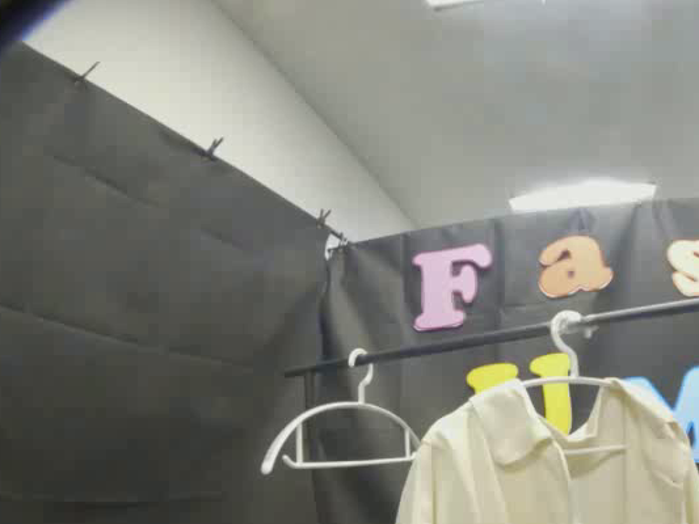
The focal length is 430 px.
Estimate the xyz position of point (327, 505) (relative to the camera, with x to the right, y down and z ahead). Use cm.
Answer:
(-10.2, 64.2, 86.1)

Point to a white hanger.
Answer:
(571, 371)

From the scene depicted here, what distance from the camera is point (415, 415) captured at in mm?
904

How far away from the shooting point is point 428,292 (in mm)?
1068

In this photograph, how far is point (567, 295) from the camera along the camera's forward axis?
2.890 feet

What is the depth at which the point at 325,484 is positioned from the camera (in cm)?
88.0

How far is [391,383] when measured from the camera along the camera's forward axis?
3.122ft

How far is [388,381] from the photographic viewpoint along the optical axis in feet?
3.133

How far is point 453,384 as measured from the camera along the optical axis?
0.898 metres

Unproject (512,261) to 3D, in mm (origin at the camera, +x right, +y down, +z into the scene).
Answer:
(400, -9, 989)

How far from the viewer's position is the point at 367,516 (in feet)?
2.676
